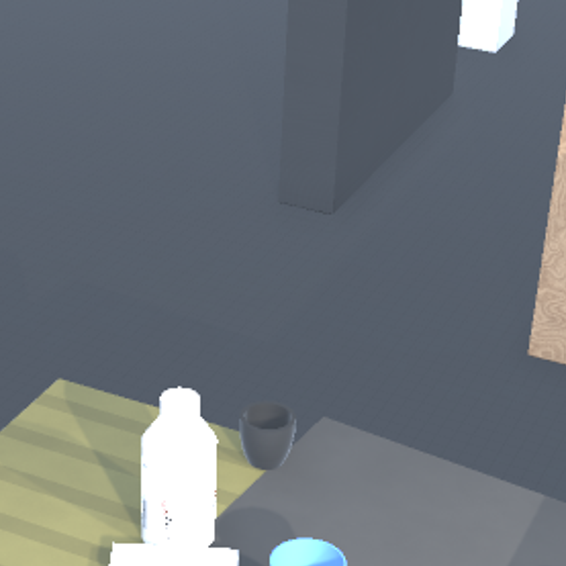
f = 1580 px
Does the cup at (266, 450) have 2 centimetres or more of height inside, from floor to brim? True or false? true
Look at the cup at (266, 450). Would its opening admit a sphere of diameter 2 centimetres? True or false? true
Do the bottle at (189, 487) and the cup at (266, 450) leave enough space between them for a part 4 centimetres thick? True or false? true
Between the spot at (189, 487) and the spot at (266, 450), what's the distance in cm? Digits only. 14
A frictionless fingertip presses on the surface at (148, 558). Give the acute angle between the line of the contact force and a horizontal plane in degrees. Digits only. 88
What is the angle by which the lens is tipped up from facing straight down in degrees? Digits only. 61
